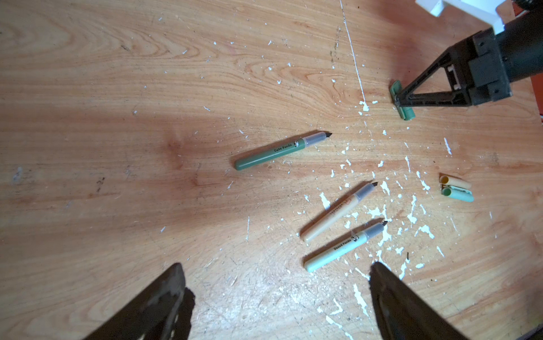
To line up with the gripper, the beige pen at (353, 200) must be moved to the left in this image.
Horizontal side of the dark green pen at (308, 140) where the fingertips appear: left
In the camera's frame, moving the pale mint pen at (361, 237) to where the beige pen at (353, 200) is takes 0.7 centimeters left, 4.0 centimeters up and 0.4 centimeters forward.
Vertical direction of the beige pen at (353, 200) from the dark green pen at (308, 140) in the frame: down
